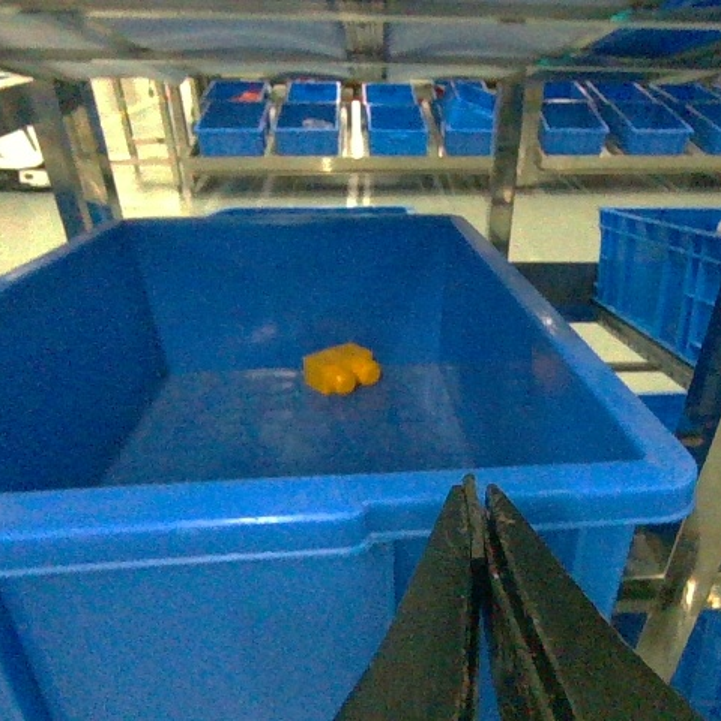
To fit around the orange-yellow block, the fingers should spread 2.8 in.
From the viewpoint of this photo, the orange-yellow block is 24.0 in away.
